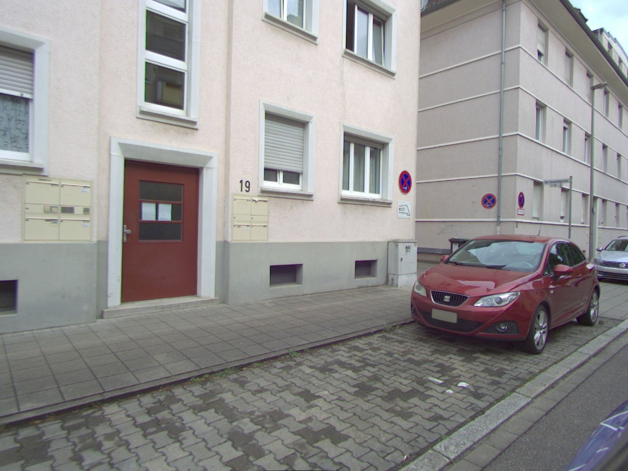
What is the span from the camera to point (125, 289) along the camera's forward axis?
5.83 m

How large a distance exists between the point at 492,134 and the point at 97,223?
14.0 meters

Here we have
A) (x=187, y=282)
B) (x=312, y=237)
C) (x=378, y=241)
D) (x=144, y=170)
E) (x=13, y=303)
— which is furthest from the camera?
(x=378, y=241)

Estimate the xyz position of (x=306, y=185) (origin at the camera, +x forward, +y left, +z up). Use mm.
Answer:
(7957, 159, 986)

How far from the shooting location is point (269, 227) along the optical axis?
7259mm

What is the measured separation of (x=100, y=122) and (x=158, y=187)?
2435 mm

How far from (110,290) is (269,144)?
12.2 ft

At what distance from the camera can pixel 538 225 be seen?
15.6 meters

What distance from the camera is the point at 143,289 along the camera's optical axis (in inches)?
237

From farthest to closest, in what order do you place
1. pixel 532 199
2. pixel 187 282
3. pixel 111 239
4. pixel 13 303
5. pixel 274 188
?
pixel 532 199 > pixel 274 188 > pixel 187 282 > pixel 111 239 > pixel 13 303

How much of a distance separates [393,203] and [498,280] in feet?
16.7

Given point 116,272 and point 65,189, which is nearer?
point 65,189

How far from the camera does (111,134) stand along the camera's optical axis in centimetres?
550

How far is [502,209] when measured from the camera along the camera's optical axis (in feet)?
47.7

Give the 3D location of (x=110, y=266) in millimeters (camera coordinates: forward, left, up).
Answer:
(5511, 2927, -433)

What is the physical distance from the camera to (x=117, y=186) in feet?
18.2

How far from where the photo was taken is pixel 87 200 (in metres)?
5.18

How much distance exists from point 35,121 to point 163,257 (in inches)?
98.9

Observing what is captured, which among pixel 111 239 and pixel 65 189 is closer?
pixel 65 189

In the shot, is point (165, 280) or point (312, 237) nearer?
point (165, 280)

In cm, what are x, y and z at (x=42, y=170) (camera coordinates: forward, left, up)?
(483, 346, 79)

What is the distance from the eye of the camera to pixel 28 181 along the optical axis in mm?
4743

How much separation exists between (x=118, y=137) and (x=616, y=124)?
28.2 m
